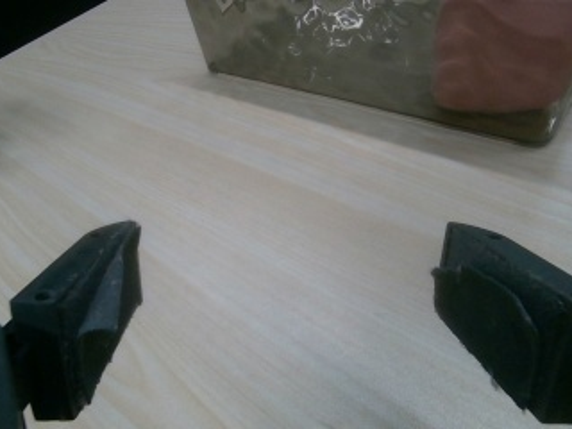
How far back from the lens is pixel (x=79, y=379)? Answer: About 0.065 m
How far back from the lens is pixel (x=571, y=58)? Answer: About 0.180 m
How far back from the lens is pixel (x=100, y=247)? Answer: About 0.078 m
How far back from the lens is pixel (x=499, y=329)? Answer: About 0.080 m
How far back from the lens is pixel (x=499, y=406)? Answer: About 0.138 m
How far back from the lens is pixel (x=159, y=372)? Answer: About 0.162 m
